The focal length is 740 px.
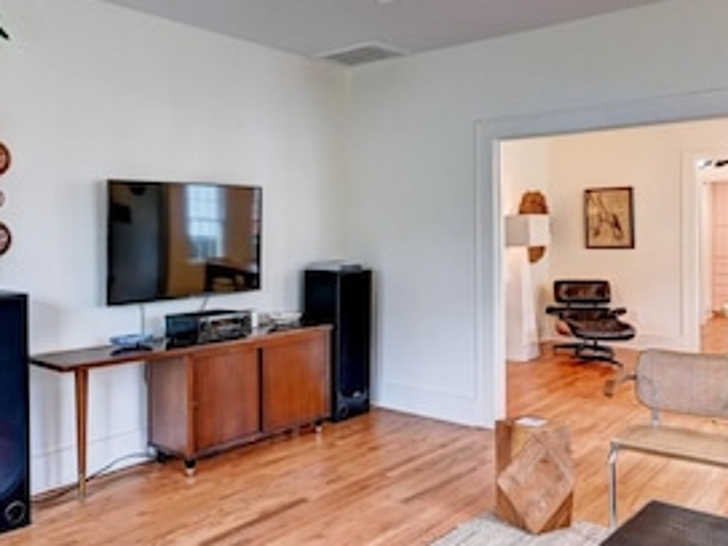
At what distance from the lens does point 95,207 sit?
3.88 metres

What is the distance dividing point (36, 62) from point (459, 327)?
318 cm

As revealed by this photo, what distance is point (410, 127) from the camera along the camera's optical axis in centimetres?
533

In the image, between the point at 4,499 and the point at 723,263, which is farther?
the point at 723,263

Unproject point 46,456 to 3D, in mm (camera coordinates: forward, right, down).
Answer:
(3668, -1652, 946)

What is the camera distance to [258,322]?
4728mm

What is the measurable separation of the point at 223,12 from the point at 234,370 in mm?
2061

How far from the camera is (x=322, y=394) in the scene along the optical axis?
15.9 feet

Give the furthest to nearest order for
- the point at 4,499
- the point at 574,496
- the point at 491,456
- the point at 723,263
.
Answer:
1. the point at 723,263
2. the point at 491,456
3. the point at 574,496
4. the point at 4,499

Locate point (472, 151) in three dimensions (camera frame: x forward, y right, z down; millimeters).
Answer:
(5032, 682, -819)

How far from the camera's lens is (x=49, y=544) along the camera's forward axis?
3066 mm

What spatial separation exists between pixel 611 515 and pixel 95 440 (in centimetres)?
261

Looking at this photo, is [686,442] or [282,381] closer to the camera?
[686,442]

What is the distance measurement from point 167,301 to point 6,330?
1.26m

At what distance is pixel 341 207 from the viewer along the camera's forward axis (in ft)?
18.6

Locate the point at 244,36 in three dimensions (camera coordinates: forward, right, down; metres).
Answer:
(4.63, -0.79, -1.53)

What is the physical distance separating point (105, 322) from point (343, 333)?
5.64 feet

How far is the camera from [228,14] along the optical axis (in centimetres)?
415

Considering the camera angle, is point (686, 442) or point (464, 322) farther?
point (464, 322)

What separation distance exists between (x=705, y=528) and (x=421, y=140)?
334 cm

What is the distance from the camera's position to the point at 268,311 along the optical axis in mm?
5022

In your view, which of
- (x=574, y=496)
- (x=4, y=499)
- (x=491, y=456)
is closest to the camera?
(x=4, y=499)

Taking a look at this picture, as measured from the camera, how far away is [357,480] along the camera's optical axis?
399 cm
